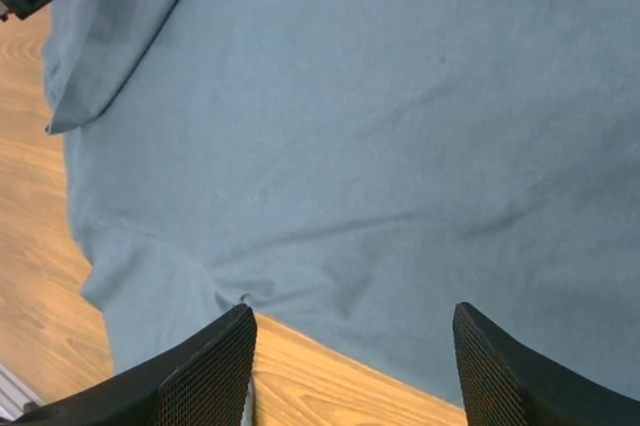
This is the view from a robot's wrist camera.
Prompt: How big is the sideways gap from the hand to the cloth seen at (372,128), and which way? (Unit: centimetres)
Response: right 0.7 cm

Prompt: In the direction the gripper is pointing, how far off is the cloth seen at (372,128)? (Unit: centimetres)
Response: 13.6 cm

